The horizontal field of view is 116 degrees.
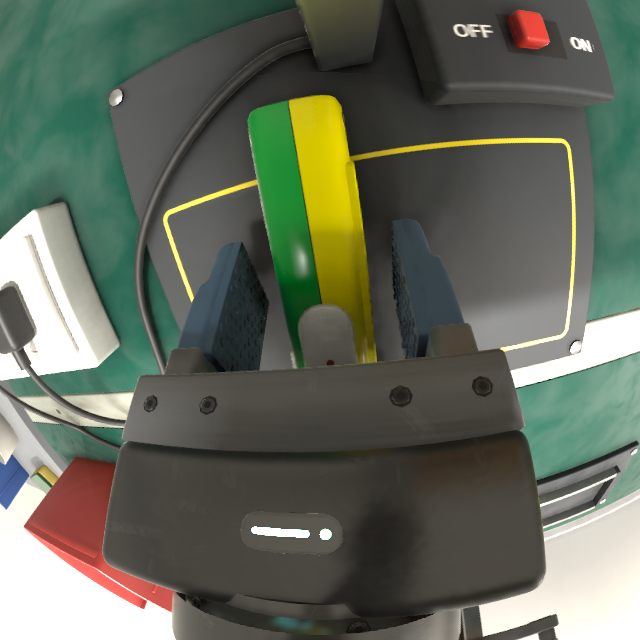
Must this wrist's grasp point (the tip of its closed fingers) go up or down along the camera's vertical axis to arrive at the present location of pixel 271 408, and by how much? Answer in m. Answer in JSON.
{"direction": "down", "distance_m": 0.042}

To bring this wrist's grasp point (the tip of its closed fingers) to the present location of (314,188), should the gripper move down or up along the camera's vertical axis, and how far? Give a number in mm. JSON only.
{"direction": "up", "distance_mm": 19}

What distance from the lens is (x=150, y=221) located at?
0.468ft

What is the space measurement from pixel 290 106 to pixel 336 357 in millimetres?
90

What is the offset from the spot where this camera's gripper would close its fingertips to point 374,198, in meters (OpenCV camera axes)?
(0.023, -0.032, 0.005)

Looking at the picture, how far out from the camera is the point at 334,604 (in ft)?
0.12

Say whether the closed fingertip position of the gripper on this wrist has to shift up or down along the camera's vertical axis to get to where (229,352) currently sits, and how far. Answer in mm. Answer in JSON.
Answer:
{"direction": "down", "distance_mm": 33}

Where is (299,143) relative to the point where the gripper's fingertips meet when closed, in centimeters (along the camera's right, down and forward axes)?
(-0.8, -3.3, -4.0)

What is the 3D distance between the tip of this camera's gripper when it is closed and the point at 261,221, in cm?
4.0

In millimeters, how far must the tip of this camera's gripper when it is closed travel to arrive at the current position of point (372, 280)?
33

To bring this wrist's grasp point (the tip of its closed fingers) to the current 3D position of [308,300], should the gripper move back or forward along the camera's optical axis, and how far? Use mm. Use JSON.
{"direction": "back", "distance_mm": 18}

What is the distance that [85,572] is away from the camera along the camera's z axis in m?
0.23

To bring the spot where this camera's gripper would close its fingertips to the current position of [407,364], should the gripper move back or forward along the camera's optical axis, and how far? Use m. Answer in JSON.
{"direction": "back", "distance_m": 0.063}

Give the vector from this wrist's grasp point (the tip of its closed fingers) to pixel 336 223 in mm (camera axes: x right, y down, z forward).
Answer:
(4, -9, -30)

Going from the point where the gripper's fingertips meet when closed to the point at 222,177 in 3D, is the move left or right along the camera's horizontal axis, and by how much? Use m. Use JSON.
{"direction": "left", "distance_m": 0.048}

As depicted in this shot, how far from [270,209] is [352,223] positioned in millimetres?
28

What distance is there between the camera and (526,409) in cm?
19.0

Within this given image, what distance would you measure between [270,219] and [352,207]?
1.09 inches

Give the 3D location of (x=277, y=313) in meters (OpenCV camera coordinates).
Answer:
(-0.022, -0.003, 0.164)

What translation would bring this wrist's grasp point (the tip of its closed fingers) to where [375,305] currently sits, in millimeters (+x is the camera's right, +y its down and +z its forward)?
(27, 15, 28)
